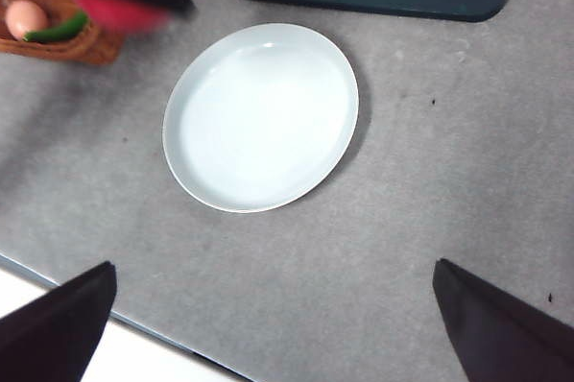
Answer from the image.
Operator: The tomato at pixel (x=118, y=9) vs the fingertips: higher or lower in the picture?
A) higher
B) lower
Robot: A
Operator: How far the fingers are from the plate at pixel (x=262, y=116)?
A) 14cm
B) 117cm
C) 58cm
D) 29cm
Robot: D
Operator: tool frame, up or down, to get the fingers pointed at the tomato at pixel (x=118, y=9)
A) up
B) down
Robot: A
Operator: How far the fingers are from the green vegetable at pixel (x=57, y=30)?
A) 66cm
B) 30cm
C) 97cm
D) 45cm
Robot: D
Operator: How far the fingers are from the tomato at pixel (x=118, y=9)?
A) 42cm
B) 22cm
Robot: B
